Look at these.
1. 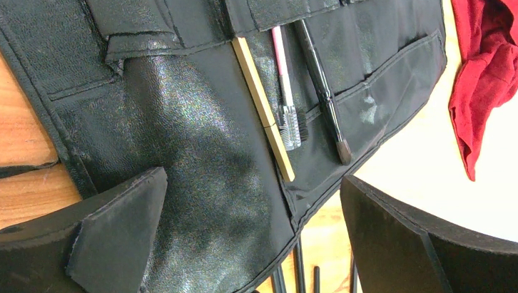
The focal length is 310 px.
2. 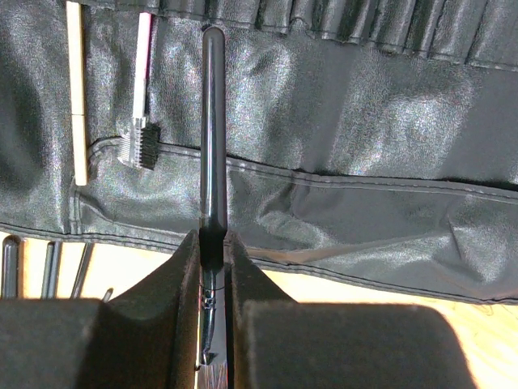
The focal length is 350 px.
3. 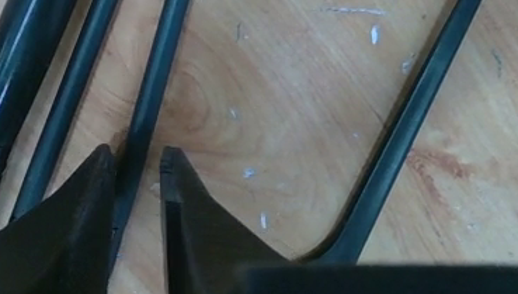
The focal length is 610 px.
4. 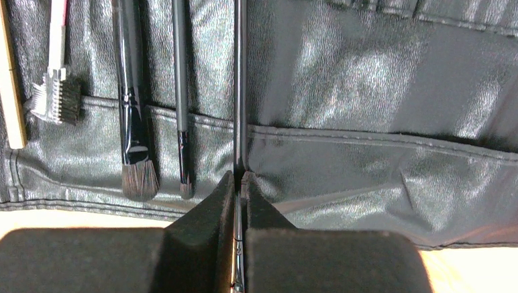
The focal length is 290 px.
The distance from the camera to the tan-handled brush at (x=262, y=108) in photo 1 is 18.7 cm.
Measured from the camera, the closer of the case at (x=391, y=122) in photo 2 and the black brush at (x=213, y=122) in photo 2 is the black brush.
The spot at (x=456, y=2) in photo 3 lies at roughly 14.5 cm from the camera.
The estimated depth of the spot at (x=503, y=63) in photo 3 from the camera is 15.2 cm.
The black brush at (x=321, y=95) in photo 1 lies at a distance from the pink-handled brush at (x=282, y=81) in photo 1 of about 4.1 cm.
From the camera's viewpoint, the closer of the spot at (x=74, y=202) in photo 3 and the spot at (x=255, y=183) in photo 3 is the spot at (x=74, y=202) in photo 3.
